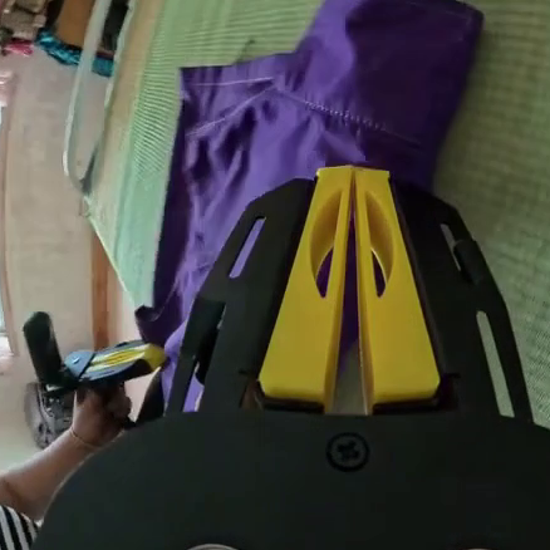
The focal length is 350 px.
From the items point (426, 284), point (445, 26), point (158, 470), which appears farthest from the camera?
point (445, 26)

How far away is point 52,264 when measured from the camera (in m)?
2.908

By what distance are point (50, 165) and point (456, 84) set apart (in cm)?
311.8

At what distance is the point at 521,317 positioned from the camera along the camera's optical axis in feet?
0.464

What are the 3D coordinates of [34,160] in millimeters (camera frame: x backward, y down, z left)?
(-2392, -755, 1947)

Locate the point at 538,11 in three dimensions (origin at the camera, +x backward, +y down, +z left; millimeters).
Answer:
(-104, -123, -127)

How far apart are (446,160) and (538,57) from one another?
73mm

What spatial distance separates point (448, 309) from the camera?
0.236 feet

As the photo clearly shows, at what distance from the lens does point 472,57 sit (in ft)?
0.453

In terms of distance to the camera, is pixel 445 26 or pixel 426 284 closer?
pixel 426 284

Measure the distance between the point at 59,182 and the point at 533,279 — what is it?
3209 mm

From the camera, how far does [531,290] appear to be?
136 millimetres

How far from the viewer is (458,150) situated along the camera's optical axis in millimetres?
155

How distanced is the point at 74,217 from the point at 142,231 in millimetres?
2776

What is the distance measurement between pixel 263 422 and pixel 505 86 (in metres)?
0.176

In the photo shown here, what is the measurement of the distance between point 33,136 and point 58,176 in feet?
1.274

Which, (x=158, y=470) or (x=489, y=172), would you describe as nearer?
(x=158, y=470)

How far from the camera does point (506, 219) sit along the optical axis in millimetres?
141

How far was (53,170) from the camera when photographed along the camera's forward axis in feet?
8.297

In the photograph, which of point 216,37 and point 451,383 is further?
point 216,37

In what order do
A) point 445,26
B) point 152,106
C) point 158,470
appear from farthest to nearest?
point 152,106 → point 445,26 → point 158,470

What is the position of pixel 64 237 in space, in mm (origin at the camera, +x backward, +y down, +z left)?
(-2881, -222, 1866)

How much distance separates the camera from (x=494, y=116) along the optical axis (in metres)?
0.137
